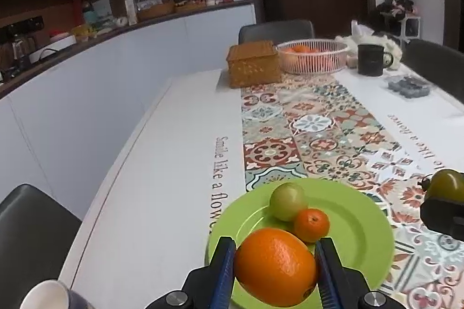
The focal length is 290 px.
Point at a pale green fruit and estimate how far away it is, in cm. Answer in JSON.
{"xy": [288, 200], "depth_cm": 35.0}
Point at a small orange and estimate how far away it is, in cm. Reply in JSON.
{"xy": [312, 225], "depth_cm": 32.5}
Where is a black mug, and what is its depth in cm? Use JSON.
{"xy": [373, 58], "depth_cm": 81.5}
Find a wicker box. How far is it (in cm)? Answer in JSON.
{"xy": [253, 63], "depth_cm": 81.5}
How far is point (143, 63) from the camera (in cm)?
172.2
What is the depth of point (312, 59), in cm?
85.2
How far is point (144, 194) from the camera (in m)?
0.465
